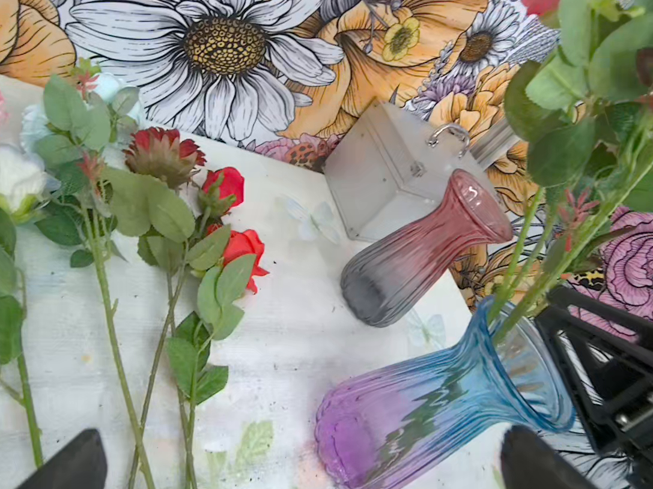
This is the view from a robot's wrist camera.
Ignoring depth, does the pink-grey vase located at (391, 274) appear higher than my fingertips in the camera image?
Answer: Yes.
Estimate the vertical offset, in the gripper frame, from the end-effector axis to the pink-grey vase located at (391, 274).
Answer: The gripper should go 0.206 m down.
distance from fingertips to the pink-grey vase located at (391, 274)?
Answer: 0.449 m from the fingertips.
